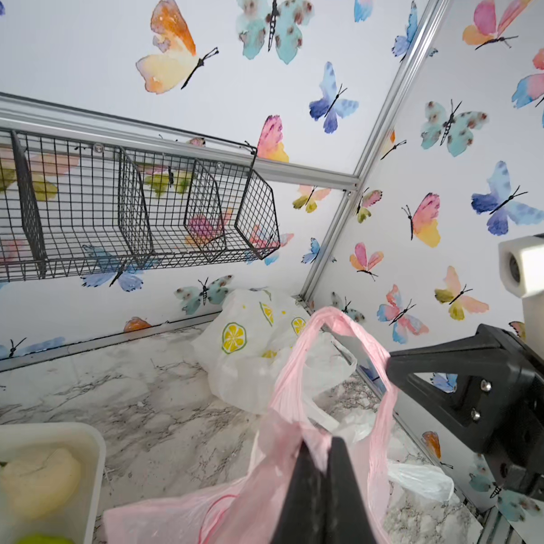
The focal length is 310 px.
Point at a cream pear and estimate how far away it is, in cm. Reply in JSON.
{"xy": [40, 480], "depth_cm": 39.1}
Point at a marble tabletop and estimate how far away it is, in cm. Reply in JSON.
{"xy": [140, 400], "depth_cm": 57.2}
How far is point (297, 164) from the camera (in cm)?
71.2
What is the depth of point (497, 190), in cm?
64.9
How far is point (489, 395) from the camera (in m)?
0.186
